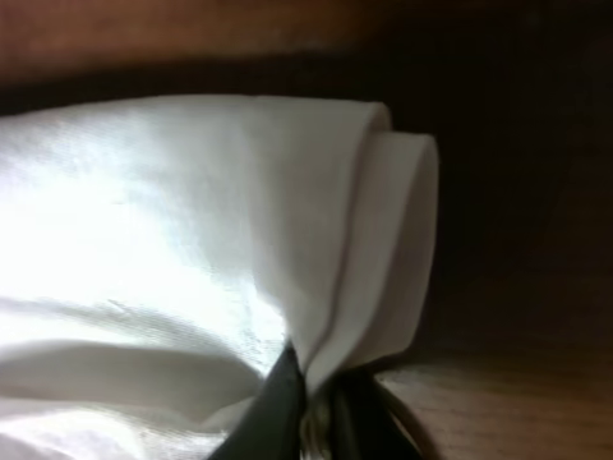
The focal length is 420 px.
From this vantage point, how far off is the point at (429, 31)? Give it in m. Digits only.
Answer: 0.065
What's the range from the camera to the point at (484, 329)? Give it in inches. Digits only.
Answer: 3.3
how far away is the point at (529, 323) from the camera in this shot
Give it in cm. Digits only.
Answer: 7.9
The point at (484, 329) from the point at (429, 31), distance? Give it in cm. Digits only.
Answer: 5.7
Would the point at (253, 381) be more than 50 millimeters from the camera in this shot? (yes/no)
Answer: Yes
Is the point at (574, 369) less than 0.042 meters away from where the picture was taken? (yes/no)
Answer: No
